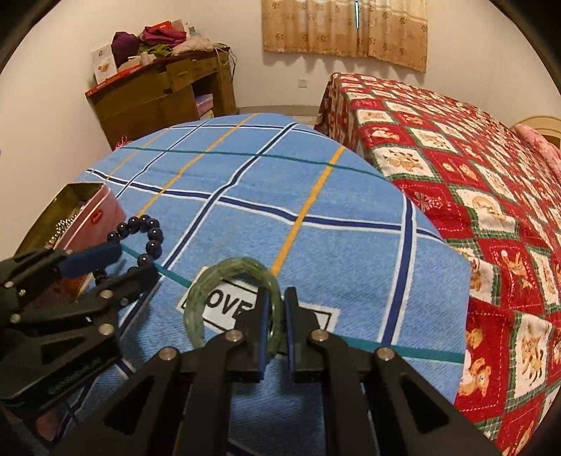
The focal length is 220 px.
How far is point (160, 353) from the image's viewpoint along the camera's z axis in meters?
0.063

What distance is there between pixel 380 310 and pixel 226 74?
2073mm

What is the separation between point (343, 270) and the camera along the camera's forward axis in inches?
4.71

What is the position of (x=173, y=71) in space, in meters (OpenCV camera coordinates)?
(-0.511, -0.853, 0.748)

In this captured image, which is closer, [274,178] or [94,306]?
[94,306]

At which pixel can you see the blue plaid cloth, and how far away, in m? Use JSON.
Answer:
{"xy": [315, 231], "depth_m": 0.145}

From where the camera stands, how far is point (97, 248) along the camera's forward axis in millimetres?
124

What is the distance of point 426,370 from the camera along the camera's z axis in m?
0.070

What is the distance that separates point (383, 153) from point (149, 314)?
0.328 metres

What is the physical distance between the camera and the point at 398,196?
15.6 centimetres

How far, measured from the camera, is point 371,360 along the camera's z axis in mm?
65

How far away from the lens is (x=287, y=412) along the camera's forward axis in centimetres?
7.9

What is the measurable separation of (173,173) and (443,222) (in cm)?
30.0

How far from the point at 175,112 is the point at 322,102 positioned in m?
0.862

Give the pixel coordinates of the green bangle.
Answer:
(210, 281)

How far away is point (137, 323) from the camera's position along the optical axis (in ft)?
0.396

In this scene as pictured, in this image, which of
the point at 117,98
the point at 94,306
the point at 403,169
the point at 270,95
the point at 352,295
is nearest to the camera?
the point at 94,306

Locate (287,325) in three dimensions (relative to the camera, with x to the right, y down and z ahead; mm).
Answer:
(6, 37, 88)

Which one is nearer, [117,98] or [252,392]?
[252,392]
